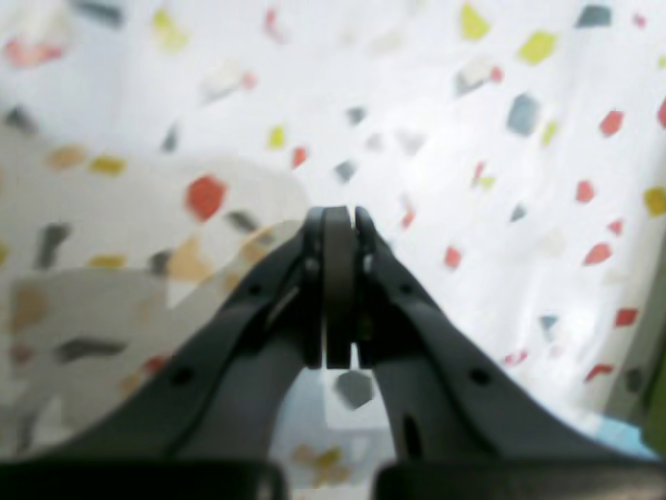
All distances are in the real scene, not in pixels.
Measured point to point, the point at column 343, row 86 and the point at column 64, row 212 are 98mm apart.
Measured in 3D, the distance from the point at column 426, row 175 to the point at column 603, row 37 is 81mm.
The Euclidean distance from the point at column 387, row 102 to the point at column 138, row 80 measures 80mm.
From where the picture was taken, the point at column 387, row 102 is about 128mm away.
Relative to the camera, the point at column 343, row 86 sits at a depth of 126mm.
